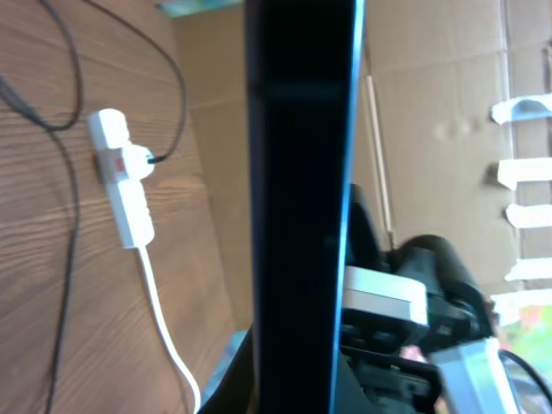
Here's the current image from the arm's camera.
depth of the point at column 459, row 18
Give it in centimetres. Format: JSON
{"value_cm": 81.2}

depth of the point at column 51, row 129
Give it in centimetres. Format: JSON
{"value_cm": 47.0}

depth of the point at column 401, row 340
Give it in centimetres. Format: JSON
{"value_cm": 18.6}

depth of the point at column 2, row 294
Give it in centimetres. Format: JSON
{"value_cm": 37.3}

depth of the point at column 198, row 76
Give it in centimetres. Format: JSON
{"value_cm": 92.3}

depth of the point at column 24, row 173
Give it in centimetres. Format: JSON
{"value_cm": 42.2}

